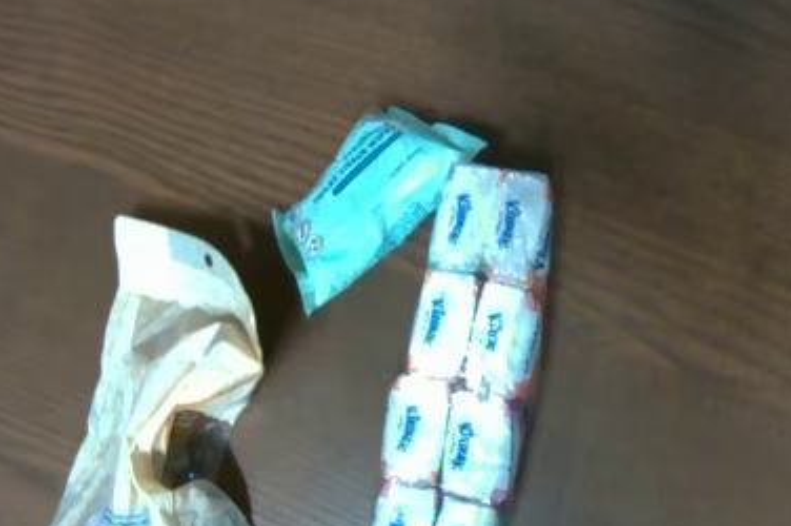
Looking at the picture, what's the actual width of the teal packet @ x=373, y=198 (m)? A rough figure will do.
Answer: 0.06
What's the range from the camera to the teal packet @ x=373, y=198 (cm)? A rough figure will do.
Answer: 37
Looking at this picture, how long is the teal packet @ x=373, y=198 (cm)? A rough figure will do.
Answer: 12
